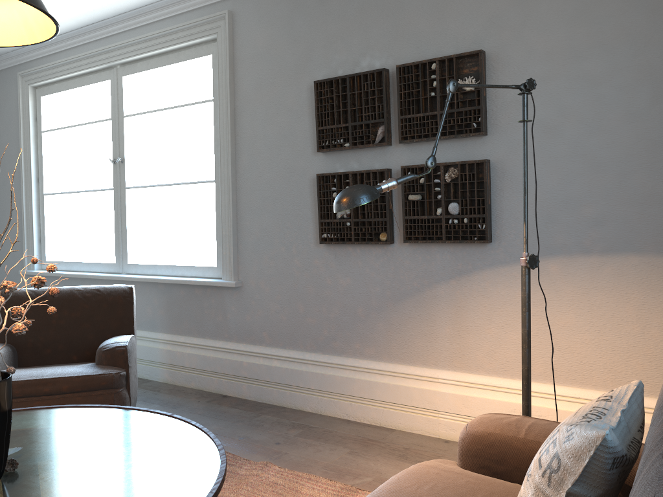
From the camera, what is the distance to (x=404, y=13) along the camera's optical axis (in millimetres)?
3110

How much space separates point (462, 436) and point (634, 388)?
0.54 metres

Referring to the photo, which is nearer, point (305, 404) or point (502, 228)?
point (502, 228)

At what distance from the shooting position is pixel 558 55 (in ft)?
8.81

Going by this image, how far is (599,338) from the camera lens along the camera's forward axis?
104 inches

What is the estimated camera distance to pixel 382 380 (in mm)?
3228

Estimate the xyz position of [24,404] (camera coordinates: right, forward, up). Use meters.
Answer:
(-1.41, 2.63, -0.73)

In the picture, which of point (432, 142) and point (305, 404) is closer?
point (432, 142)

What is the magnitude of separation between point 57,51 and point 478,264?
4032 mm

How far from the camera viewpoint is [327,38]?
339 centimetres

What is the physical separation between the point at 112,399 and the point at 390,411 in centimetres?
146

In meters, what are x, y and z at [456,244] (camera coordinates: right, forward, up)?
(0.65, 2.99, 0.00)

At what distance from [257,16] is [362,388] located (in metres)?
2.41

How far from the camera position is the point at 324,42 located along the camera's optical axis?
340 cm

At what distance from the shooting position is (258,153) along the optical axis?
12.2 feet

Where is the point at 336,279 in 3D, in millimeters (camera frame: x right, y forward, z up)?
(29, 3413, -209)

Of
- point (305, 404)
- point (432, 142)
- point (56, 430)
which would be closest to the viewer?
point (56, 430)

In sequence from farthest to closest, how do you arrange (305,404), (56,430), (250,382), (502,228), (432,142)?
(250,382) → (305,404) → (432,142) → (502,228) → (56,430)

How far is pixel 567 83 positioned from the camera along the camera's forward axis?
105 inches

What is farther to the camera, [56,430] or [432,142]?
[432,142]

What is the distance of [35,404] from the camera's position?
8.67 feet

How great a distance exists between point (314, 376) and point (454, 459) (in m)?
1.02

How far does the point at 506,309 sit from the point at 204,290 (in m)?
2.11
